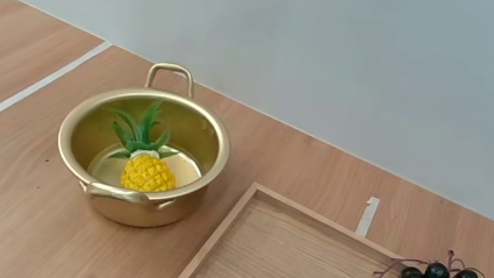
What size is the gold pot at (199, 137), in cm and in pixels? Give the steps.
True span ≈ 15.8 cm
Edges: (111, 92), (188, 213)
Apparent span = √((188 - 111)² + (213 - 92)²) = 143 px
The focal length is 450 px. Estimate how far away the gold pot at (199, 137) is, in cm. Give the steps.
Distance from the camera = focal length · true span / apparent span = 450 · 15.8 / 143 = 49.7 cm
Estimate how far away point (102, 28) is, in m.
0.67
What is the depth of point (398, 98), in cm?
52.7
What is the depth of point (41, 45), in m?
0.64
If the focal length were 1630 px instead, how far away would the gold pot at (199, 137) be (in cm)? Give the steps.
Distance from the camera = focal length · true span / apparent span = 1630 · 15.8 / 143 = 180.1 cm
